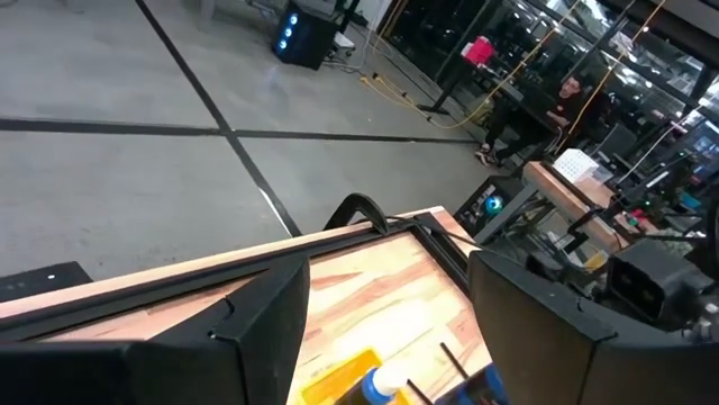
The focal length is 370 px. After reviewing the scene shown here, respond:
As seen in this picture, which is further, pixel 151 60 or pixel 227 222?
pixel 151 60

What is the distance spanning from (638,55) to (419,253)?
453.9 cm

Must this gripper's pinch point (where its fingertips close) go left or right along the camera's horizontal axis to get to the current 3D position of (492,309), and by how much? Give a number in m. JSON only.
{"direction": "right", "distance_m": 0.023}

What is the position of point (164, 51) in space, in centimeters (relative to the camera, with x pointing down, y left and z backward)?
(-108.0, 137.7, -251.6)

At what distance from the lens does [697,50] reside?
3565mm

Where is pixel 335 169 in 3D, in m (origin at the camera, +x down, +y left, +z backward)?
(-0.257, 0.185, -2.547)

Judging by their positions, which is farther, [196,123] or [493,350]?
[196,123]

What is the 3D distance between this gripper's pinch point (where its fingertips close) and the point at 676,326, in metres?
0.31

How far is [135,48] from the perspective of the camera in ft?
7.69

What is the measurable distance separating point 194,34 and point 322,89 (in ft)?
3.86

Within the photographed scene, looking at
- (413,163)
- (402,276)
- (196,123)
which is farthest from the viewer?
(413,163)

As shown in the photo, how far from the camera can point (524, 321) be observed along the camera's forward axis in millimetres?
77

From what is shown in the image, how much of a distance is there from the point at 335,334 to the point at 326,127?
2611 millimetres

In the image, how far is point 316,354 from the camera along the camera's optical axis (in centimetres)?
43.3

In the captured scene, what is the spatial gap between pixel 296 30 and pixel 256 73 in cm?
66.6

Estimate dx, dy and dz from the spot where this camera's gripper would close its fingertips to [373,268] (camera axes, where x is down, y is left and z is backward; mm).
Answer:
(84, -9, -494)

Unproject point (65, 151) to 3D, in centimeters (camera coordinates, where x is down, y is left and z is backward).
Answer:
(-22.9, 123.8, -150.3)

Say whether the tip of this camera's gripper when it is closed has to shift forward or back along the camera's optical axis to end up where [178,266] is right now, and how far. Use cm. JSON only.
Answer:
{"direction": "forward", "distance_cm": 30.3}

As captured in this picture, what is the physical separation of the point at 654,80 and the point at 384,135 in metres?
2.93

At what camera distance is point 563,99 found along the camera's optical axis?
392.5 centimetres

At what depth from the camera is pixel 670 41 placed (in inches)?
144.35

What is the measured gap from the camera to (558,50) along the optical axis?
4.14m

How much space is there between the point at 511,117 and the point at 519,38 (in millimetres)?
955

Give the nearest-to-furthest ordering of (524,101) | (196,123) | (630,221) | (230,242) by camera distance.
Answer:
(230,242), (630,221), (196,123), (524,101)

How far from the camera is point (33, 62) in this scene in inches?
70.08

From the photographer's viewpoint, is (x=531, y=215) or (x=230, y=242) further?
(x=531, y=215)

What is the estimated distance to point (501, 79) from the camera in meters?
4.25
